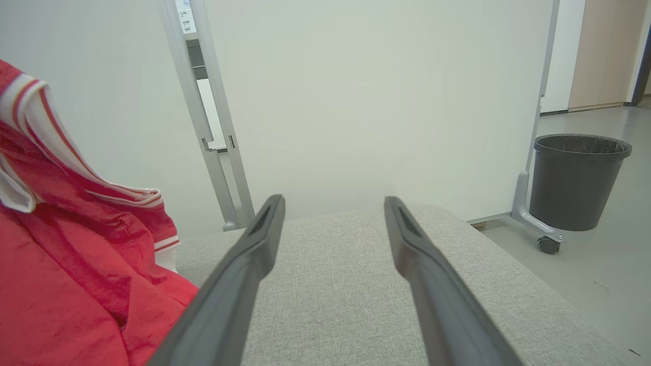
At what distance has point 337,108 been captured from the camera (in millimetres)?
703

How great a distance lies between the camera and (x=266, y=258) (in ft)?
0.275

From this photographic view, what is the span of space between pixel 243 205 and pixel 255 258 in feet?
2.374

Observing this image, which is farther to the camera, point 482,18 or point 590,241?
point 590,241

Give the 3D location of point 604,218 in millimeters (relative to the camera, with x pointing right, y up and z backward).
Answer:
(1136, -146, -965)

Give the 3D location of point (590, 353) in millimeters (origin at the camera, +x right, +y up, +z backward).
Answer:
(236, -153, -207)

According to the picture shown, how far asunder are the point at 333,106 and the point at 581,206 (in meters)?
0.933

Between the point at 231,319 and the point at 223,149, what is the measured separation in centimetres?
71.2

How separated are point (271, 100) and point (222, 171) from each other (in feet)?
0.823

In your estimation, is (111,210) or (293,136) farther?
(293,136)

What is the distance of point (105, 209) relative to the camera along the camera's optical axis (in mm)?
259

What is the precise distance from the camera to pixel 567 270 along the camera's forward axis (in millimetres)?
762

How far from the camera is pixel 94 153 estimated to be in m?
0.657

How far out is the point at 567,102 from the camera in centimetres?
225.0

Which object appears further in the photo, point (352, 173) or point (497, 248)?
point (352, 173)

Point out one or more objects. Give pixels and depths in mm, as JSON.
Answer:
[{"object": "smooth floor", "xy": [599, 285], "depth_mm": 694}, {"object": "pale wall panel", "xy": [381, 76], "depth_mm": 696}, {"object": "dark bin", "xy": [580, 178], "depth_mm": 813}]

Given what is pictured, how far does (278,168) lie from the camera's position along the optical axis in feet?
2.419

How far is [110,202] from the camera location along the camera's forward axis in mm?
265
